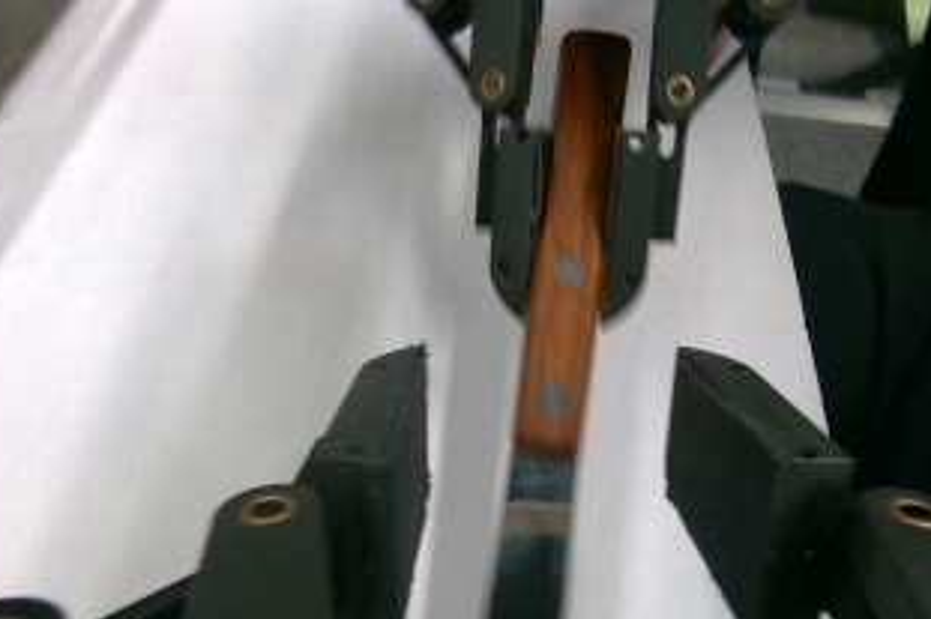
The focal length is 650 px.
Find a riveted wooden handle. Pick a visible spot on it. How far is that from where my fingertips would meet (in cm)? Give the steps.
Where the fingertips would meet: at (553, 395), depth ~ 11.2 cm
Riveted wooden handle: at (567, 282), depth ~ 12.9 cm
Ahead = object depth - fingertip depth = 12.9 - 11.2 = 1.7 cm
Right of the fingertips ~ 0.4 cm
Down from the fingertips ~ -2.1 cm
Straight-line distance = sqrt(ahead**2 + right**2 + down**2) = sqrt(1.7**2 + 0.4**2 + (-2.1)**2) = 2.7 cm
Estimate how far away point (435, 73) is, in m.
0.234
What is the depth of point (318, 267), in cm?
18.8
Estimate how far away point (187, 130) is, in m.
0.214
